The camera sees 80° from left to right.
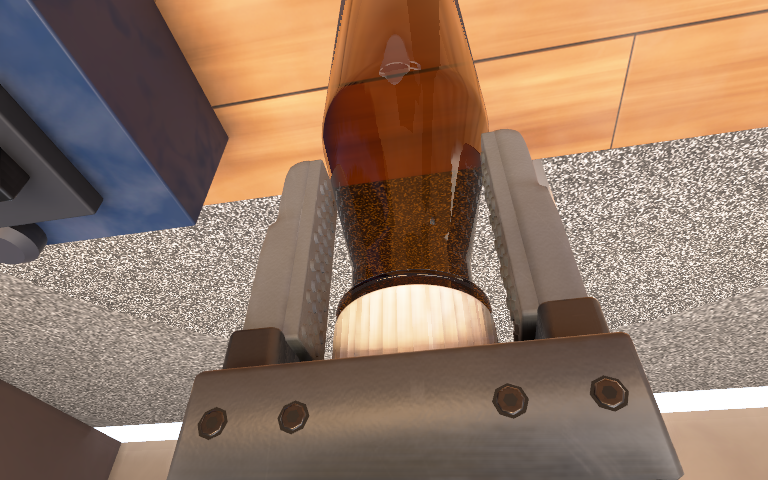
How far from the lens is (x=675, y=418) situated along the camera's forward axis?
9.278 ft

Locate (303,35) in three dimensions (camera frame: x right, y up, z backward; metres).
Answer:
(-0.055, 0.141, -0.317)

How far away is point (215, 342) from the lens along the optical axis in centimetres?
225.9

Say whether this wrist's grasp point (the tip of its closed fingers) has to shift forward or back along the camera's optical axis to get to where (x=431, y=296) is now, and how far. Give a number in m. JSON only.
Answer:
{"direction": "back", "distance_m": 0.043}

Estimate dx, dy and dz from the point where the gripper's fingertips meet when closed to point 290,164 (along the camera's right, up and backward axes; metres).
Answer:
(-0.088, 0.046, -0.274)

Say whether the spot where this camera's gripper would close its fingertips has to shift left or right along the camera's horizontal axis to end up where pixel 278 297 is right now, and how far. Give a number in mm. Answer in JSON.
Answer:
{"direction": "left", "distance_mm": 28}

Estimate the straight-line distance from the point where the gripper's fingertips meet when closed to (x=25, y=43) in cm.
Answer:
21.3

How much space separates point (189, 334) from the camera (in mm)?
2202

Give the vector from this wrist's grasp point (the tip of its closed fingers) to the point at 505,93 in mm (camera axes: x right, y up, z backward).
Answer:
(86, 91, -219)

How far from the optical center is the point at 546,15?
30.4 cm

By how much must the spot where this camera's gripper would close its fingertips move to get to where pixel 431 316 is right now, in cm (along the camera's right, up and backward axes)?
(0.3, -3.4, 4.7)

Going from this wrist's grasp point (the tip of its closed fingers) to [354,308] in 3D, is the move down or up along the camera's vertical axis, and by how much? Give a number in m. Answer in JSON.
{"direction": "down", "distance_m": 0.033}

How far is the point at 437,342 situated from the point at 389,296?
13 mm

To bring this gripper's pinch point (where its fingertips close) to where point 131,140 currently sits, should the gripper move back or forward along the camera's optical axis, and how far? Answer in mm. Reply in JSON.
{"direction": "forward", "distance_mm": 134}

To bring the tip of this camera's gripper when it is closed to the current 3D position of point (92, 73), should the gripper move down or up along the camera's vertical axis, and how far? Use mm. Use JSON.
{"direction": "up", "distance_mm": 66}

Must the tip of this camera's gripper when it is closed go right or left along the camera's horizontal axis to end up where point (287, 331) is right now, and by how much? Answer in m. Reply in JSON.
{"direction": "left", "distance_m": 0.025}

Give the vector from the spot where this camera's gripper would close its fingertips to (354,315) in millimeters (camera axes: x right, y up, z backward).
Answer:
(-11, -35, 40)

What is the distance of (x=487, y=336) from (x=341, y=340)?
0.090ft

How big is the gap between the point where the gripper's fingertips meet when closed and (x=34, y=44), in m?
0.210
